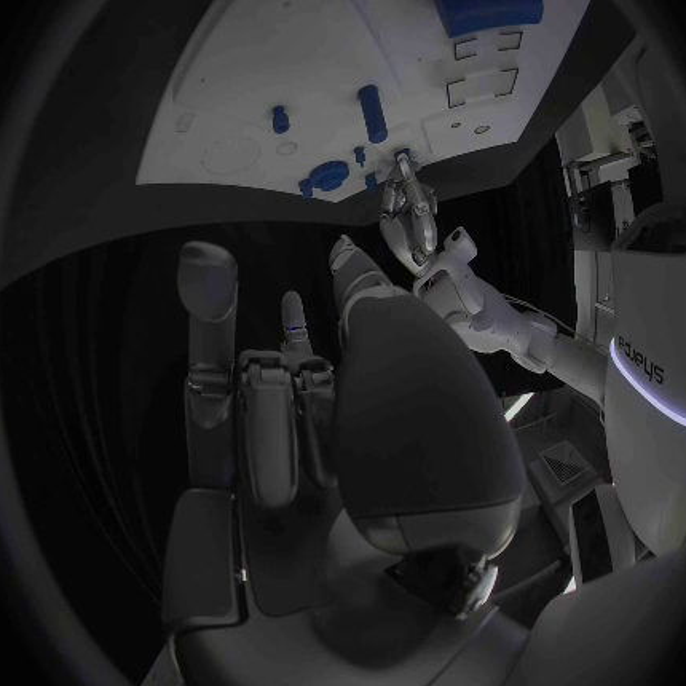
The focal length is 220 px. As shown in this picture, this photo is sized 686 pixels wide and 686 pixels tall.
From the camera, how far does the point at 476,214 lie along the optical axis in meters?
1.055

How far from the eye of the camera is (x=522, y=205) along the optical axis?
0.969 meters

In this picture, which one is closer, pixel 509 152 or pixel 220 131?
pixel 220 131

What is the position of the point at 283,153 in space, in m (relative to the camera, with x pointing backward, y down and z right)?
(-0.207, -0.177, -0.072)

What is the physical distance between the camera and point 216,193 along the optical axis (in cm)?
23.5

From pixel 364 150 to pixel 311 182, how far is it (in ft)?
0.285

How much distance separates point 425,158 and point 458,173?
0.185 metres

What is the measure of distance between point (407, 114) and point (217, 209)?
0.298 metres

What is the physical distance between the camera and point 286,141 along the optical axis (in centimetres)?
18.6

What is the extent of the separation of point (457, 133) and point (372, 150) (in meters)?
0.123

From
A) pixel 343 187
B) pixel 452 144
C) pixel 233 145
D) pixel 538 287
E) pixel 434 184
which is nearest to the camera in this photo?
pixel 233 145

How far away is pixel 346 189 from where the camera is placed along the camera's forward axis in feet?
1.265

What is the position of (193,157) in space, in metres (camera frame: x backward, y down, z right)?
(-0.147, -0.143, -0.147)

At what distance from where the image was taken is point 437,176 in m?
0.411

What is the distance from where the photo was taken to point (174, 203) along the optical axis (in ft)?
0.668

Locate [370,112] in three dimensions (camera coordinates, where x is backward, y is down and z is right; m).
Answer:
(-0.127, -0.144, 0.021)

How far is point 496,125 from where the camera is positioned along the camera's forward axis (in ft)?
0.605

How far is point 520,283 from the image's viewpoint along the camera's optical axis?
1.084 m

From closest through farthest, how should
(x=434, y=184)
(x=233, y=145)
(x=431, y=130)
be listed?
(x=233, y=145)
(x=431, y=130)
(x=434, y=184)

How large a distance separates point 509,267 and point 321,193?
1.350 metres

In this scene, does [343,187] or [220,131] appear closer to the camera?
[220,131]

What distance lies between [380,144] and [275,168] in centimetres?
14.0

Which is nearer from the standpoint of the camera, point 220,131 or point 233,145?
point 220,131
